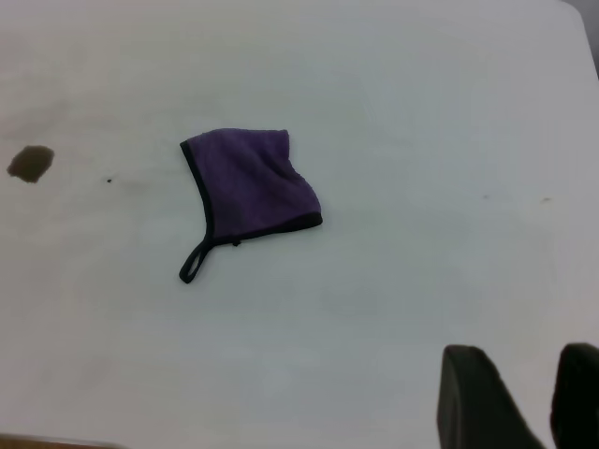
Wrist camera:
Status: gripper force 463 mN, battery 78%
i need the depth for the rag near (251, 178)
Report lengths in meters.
0.562
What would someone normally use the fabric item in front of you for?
It is normally used for wiping or drying things.
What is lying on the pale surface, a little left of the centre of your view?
A purple cloth with black edging
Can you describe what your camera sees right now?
I'm looking down at a pale, mostly bare surface with a small purple cloth on it, trimmed in black and with a loop at one corner. There is a dark brown spot towards the left edge and a few smaller marks elsewhere. Two dark gripper fingers reach in at the bottom right.
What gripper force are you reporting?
463 mN
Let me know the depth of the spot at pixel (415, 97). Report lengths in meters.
0.631
